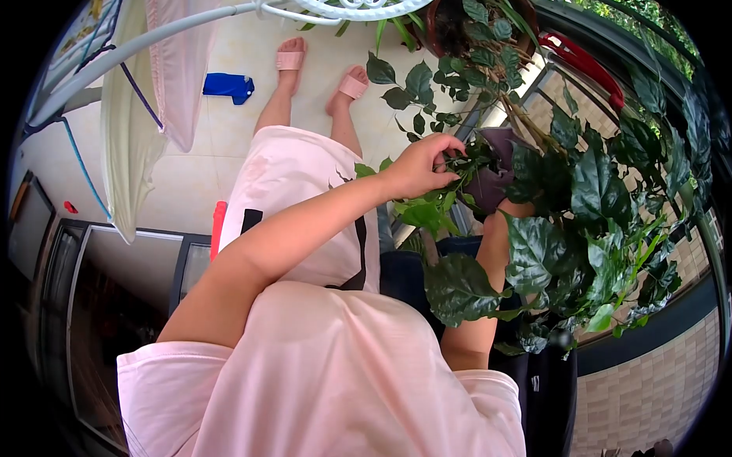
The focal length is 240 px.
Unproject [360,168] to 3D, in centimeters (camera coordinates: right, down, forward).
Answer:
(-0.8, -9.0, 35.5)

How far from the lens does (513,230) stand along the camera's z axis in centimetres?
16.4

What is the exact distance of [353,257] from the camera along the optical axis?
1.378ft

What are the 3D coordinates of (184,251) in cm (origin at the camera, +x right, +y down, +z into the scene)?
(-130.0, 15.2, 134.6)

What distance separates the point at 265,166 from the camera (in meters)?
0.452

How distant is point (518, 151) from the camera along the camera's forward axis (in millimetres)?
216

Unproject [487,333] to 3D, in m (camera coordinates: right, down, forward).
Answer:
(0.193, 0.167, 0.320)

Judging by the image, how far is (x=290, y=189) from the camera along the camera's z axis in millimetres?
477

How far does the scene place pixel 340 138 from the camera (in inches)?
27.23

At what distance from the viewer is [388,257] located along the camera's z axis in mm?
533

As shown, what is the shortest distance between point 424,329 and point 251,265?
18.1 cm

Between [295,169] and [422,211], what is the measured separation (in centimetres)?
34.8

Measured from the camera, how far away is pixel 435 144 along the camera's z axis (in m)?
0.294

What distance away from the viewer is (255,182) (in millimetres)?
436
